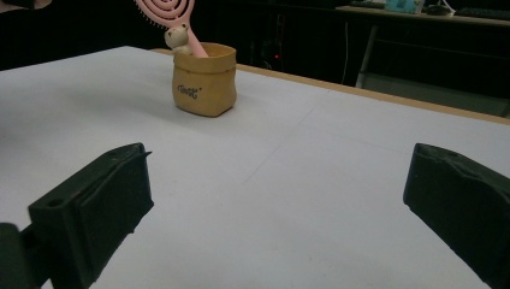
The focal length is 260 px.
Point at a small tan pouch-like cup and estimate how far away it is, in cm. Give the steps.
Location: (205, 93)
Opposite edges: (172, 80), (233, 80)
Apparent span = 233 - 172 = 61 px
Physical span ≈ 7.8 cm
Depth = focal length * physical span / apparent span = 260 * 7.8 / 61 = 33.2 cm
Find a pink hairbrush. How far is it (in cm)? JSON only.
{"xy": [168, 12], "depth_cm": 30.1}
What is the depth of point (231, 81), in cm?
33.0
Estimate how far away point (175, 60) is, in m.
0.316
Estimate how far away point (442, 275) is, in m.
0.162
